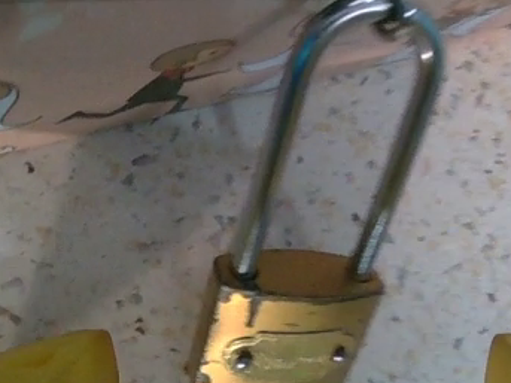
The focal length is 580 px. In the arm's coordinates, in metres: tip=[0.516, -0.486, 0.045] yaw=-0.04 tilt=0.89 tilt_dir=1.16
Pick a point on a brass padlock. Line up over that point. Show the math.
Brass padlock: at (285, 333)
Going straight down, the gripper lands at: (288, 363)
Offset right in the picture: about -0.002 m
Offset up in the picture: about 0.005 m
Picture right, in the arm's axes = (cos(yaw), sin(yaw)) = (cos(-0.04), sin(-0.04)) = (0.999, -0.040)
Picture up, in the arm's axes = (-sin(yaw), cos(yaw)) = (0.040, 0.999)
Move = offset right * picture right + offset up * picture up = -0.002 * (0.999, -0.040) + 0.005 * (0.040, 0.999) = (-0.002, 0.005) m
New position = tip + move = (0.516, -0.486) + (-0.002, 0.005) = (0.514, -0.481) m
Length of the move = sqrt((-0.002)^2 + 0.005^2) = 0.005 m
Lined up before moving (within 0.02 m)? 0.005 < 0.02, so yes
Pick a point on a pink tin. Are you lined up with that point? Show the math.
Pink tin: at (40, 18)
Going straight down, the gripper lands at: (288, 363)
Offset right in the picture: about -0.044 m
Offset up in the picture: about 0.035 m
Picture right, in the arm's axes = (cos(yaw), sin(yaw)) = (cos(-0.04), sin(-0.04)) = (0.999, -0.040)
Picture up, in the arm's axes = (-sin(yaw), cos(yaw)) = (0.040, 0.999)
Move = offset right * picture right + offset up * picture up = -0.044 * (0.999, -0.040) + 0.035 * (0.040, 0.999) = (-0.043, 0.037) m
New position = tip + move = (0.516, -0.486) + (-0.043, 0.037) = (0.473, -0.449) m
Length of the move = sqrt((-0.043)^2 + 0.037^2) = 0.057 m
Lined up (within 0.02 m)? 0.057 >= 0.02, so no
